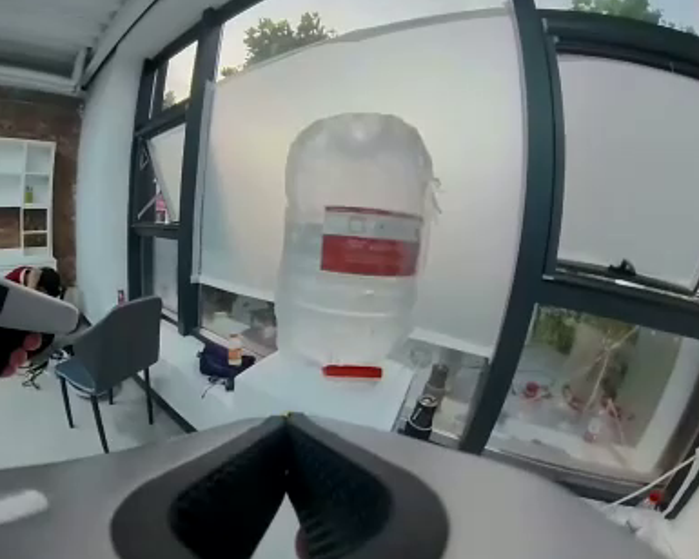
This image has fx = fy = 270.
- Tell me which of point (x=118, y=176) and point (x=387, y=282) is more distant from the lens.
- point (x=118, y=176)
- Given 70 cm, is point (x=195, y=405) nearer the camera than that? Write 1 for yes and 0 for no.
- 0
- what is distance of point (x=284, y=117) to the camera
- about 116.2 cm
